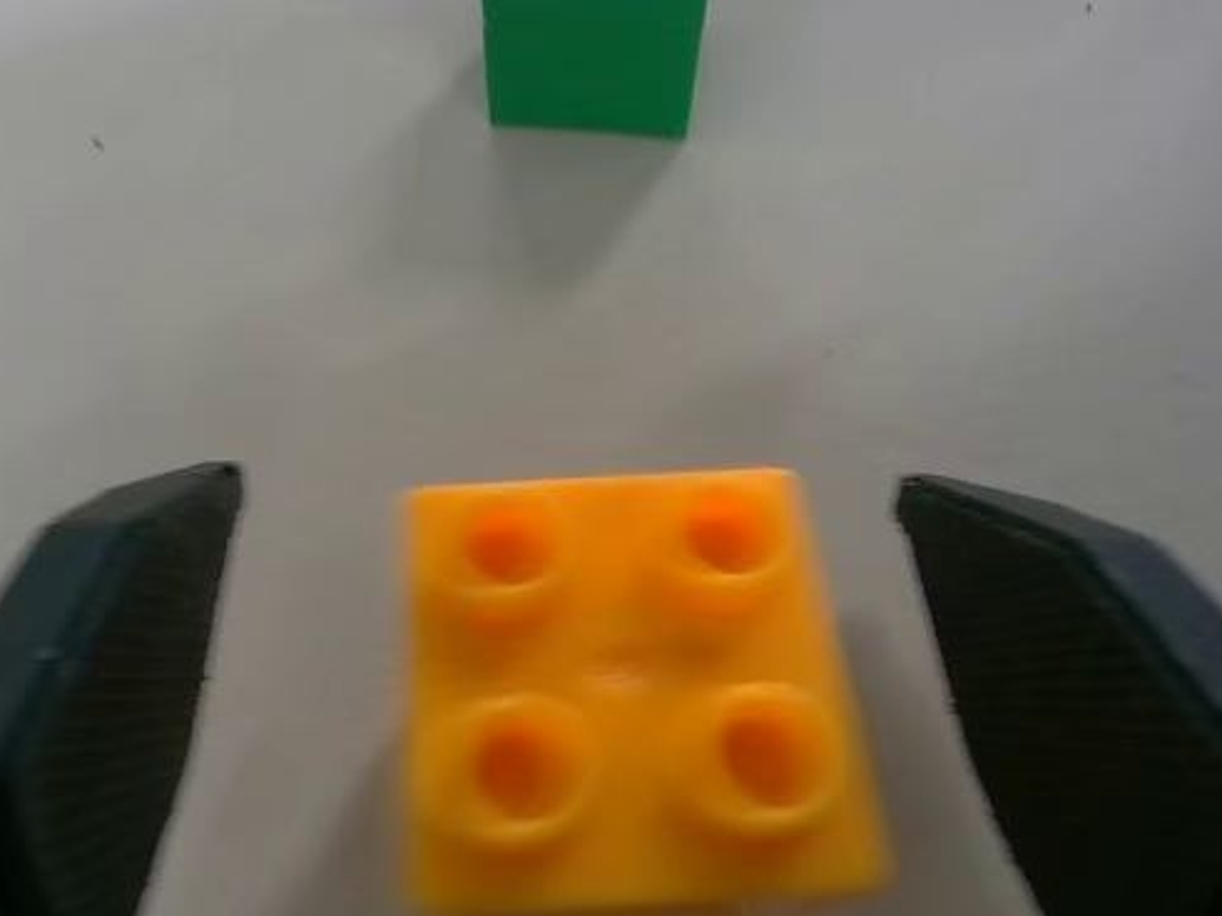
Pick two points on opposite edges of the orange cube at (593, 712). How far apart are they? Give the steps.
True size ≈ 3.6 cm
Endpoints: (408, 721), (851, 700)
Size in pixels = √((851 − 408)² + (721 − 700)²) = 443 px
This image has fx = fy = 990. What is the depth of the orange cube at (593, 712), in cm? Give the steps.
Depth = focal length × true size / size in pixels = 990 × 3.6 / 443 = 8.0 cm
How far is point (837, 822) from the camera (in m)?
0.075
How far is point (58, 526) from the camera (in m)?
0.077
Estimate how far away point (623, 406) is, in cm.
12.9
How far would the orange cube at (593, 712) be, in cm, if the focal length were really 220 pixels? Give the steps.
Depth = focal length × true size / size in pixels = 220 × 3.6 / 443 = 1.8 cm
